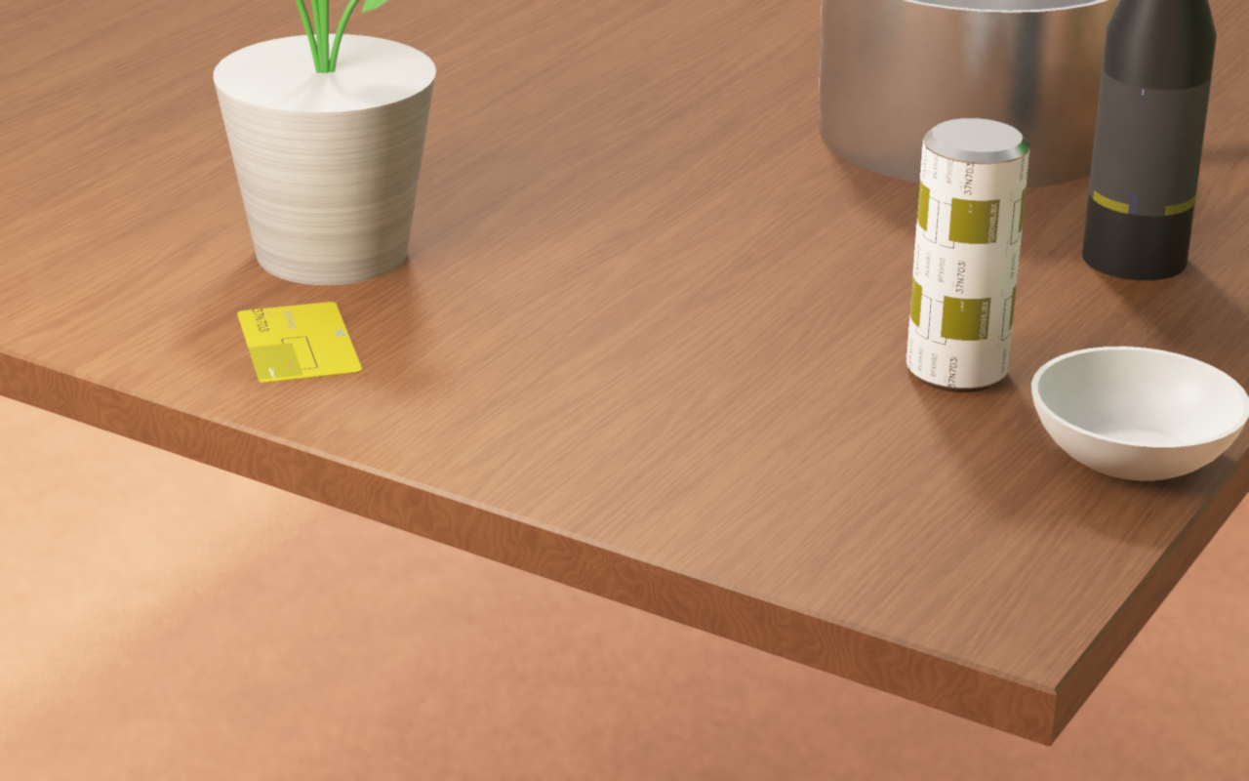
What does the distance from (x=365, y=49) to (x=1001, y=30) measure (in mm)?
376

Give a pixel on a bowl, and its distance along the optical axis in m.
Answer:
(1139,410), 1.294 m

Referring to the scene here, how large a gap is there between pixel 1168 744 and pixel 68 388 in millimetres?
1107

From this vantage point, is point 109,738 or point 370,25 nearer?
point 370,25

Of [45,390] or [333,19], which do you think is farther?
[333,19]

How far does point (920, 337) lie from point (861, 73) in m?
0.30

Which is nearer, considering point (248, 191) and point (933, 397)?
point (933, 397)

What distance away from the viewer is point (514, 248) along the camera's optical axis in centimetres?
147.8

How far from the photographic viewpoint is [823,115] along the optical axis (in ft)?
5.34

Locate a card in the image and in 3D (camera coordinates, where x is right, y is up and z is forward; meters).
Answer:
[299, 342], at (-0.173, 0.026, 1.364)

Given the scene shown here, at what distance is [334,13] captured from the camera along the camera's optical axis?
1.83m

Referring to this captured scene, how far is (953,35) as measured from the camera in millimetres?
1520

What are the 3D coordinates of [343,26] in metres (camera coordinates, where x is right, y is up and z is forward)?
(-0.154, 0.199, 1.405)

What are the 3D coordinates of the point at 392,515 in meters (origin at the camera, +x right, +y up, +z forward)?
(-0.113, -0.061, 1.250)

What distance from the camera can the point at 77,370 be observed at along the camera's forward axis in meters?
1.33

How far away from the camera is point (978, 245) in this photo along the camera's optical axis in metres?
1.28

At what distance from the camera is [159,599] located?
2278mm

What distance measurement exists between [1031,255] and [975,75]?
123 millimetres

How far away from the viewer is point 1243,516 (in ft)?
8.01
